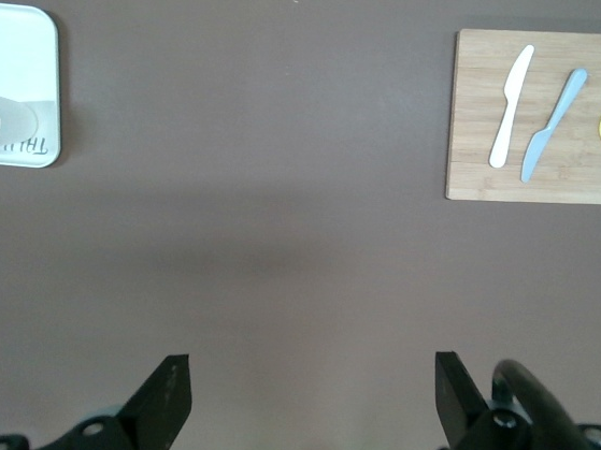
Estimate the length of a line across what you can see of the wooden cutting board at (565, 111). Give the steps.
Physical size ≈ 23.9 cm
Opposite edges: (562, 202), (568, 33)
Apparent size = √((568 - 562)² + (202 - 33)²) = 169 px
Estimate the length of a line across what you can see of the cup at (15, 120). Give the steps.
Physical size ≈ 5.7 cm
Opposite edges: (15, 101), (15, 142)
Apparent size = 142 - 101 = 41 px
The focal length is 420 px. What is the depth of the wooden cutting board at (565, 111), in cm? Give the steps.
Depth = focal length · physical size / apparent size = 420 · 23.9 / 169 = 59.4 cm
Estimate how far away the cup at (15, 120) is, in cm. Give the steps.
Depth = focal length · physical size / apparent size = 420 · 5.7 / 41 = 58.4 cm
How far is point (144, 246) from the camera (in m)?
0.630
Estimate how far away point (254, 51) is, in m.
0.585
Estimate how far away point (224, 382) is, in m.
0.668
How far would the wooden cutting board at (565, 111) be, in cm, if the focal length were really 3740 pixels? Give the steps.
Depth = focal length · physical size / apparent size = 3740 · 23.9 / 169 = 528.9 cm
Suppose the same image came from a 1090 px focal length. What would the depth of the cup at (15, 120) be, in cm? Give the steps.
Depth = focal length · physical size / apparent size = 1090 · 5.7 / 41 = 151.5 cm
